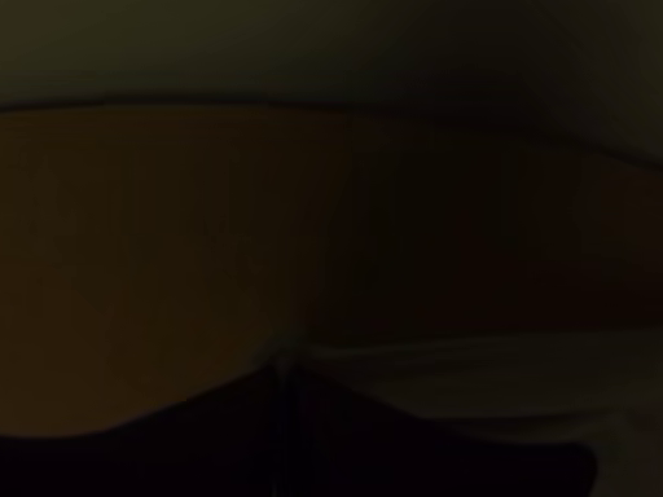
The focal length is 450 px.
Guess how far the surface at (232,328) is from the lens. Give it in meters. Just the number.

0.186

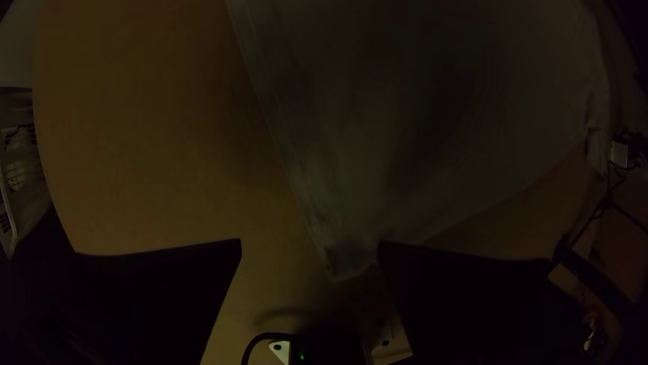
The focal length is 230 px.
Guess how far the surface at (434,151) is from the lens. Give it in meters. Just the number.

0.138

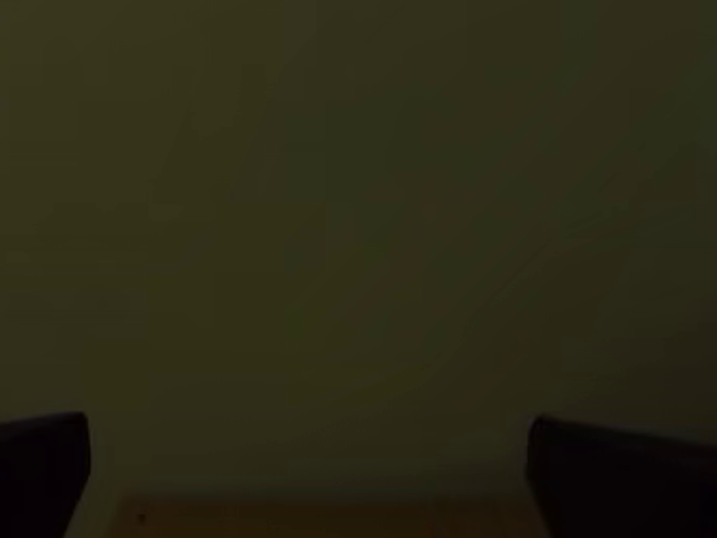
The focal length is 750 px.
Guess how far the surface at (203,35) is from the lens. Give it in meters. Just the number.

0.470

